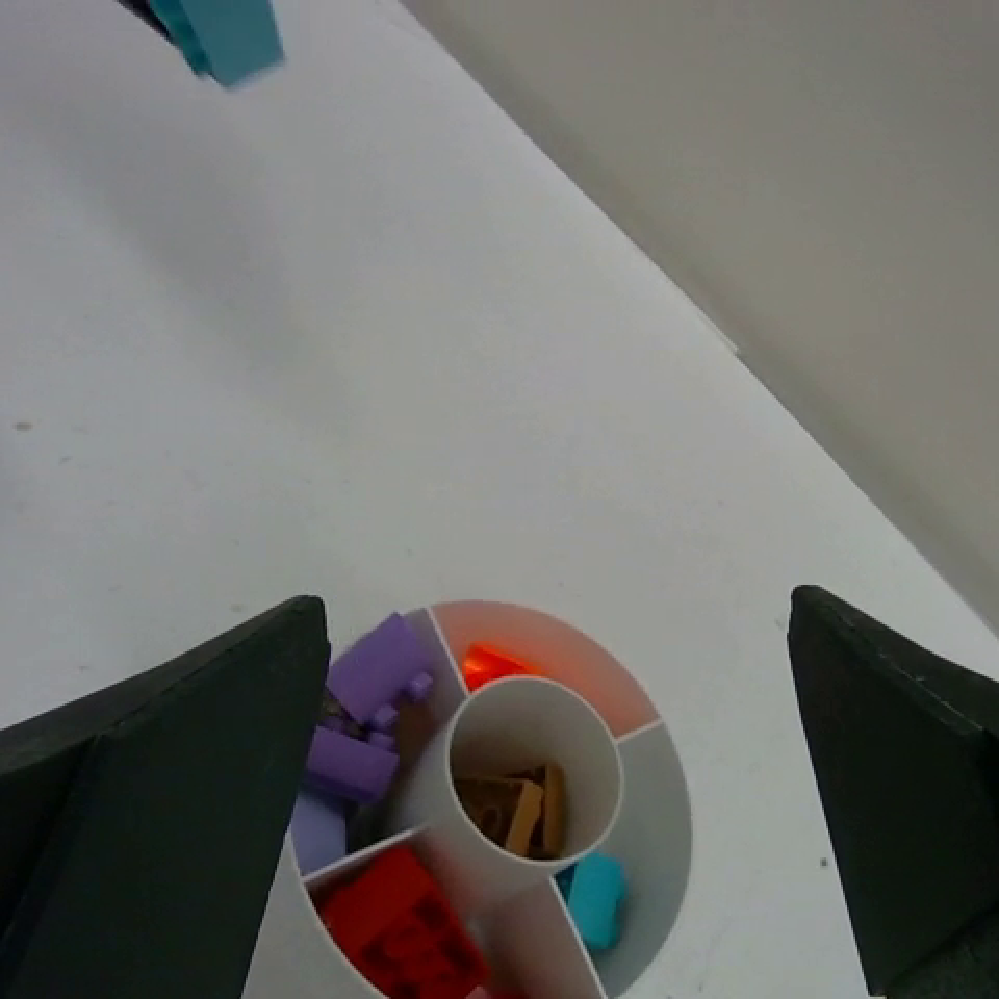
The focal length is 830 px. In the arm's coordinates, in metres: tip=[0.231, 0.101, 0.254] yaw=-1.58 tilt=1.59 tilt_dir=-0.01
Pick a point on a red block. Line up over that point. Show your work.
Red block: pixel (390, 920)
Going straight down, the gripper lands at: (351, 848)
Gap right in the image: about 0.018 m
Gap up in the image: about -0.016 m
Image right, in the arm's axes = (cos(yaw), sin(yaw)) = (cos(-1.58), sin(-1.58)) = (-0.009, -1.000)
Image up, in the arm's axes = (-sin(yaw), cos(yaw)) = (1.000, -0.009)
Move = gap right * image right + gap up * image up = 0.018 * (-0.009, -1.000) + (-0.016) * (1.000, -0.009) = (-0.016, -0.018) m
New position = tip + move = (0.231, 0.101) + (-0.016, -0.018) = (0.215, 0.083) m
Length of the move = sqrt((-0.016)^2 + (-0.018)^2) = 0.024 m
Lined up before moving (within 0.02 m)? 0.024 >= 0.02, so no
